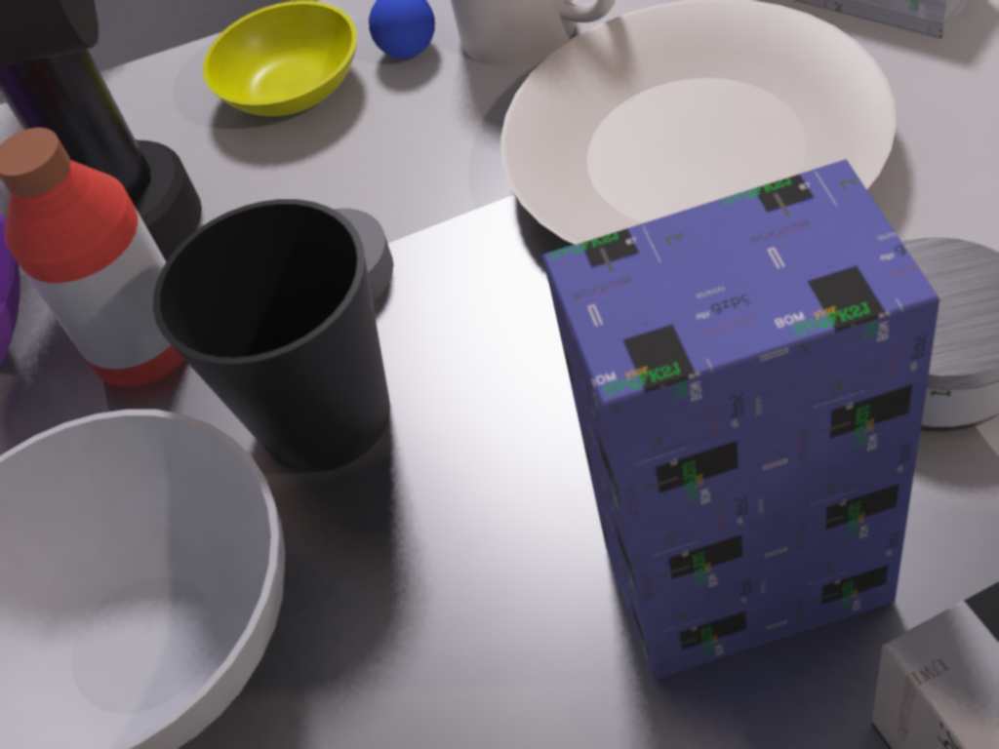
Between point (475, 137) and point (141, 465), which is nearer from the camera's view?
point (141, 465)

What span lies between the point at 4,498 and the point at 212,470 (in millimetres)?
90

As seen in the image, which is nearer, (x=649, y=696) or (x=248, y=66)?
(x=649, y=696)

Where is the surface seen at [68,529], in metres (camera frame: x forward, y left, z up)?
(0.564, 0.191, -0.069)

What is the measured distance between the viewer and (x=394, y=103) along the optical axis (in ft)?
2.438

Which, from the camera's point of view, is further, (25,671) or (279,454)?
(279,454)

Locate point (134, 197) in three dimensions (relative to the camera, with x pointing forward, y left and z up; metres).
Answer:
(0.674, 0.194, 0.094)

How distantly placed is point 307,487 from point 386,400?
0.177ft

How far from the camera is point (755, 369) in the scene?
36.0cm

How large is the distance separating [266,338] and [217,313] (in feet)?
0.113

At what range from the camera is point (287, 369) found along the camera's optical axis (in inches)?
20.10

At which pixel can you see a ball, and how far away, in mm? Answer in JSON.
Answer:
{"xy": [402, 26], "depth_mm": 737}

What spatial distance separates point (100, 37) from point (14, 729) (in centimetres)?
219.3

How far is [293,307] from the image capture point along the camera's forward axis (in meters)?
0.596

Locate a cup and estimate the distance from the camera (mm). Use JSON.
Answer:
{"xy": [270, 304], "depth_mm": 591}

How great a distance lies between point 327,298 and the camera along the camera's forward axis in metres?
0.590

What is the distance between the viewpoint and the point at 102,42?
245.9 cm

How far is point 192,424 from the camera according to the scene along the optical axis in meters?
0.534

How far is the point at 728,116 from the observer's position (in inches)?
26.72
